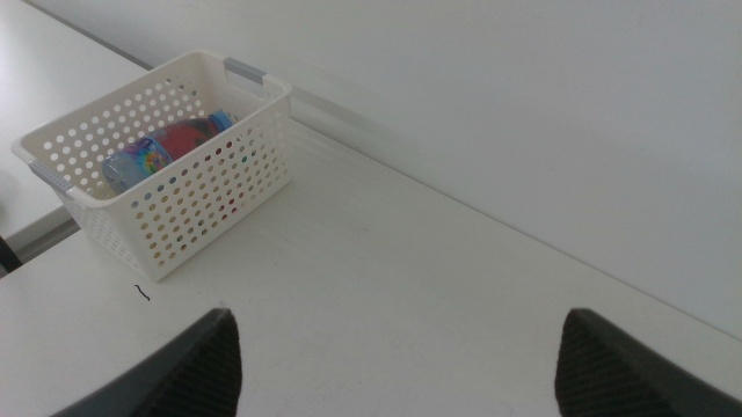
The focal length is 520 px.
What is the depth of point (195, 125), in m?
0.66
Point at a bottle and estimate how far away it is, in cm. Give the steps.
Pixel: (151, 154)
Endpoints: (107, 179), (220, 111)
Size in the image = √((220 − 107)² + (179 − 111)²) = 132 px
Physical size ≈ 16.3 cm
Distance from the camera = focal length × physical size ÷ size in the image = 520 × 16.3 ÷ 132 = 64.2 cm
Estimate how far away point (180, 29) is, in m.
0.92
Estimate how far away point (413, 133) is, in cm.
68.0
